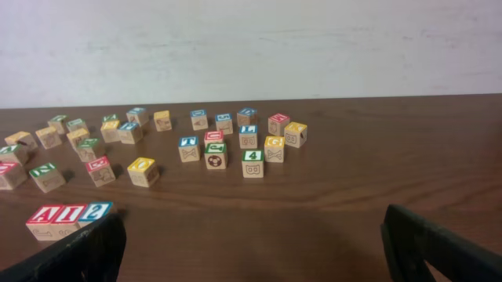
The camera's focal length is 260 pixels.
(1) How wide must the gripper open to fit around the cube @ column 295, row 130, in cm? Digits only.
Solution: 3.9
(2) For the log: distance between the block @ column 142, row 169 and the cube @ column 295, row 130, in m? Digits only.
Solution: 0.245
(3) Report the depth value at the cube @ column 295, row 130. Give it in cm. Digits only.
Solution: 42.6
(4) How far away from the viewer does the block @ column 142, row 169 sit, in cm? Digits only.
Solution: 36.0
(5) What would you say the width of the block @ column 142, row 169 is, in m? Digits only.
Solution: 0.039
